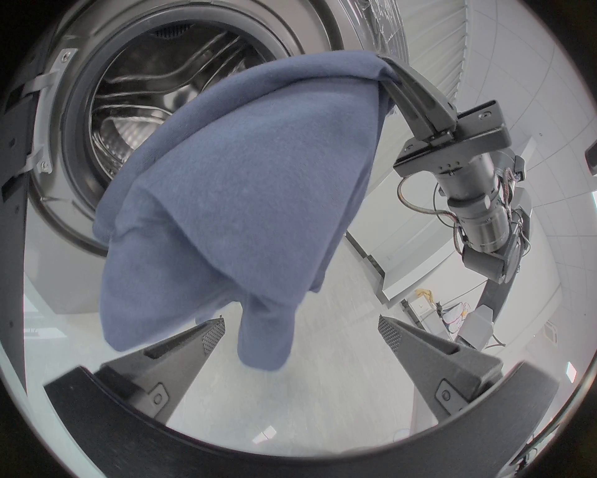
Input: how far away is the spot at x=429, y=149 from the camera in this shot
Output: 0.102 meters
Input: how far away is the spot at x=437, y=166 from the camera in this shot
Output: 0.104 meters
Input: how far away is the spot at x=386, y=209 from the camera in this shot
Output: 2.187 meters
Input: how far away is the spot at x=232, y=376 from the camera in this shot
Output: 0.370 meters
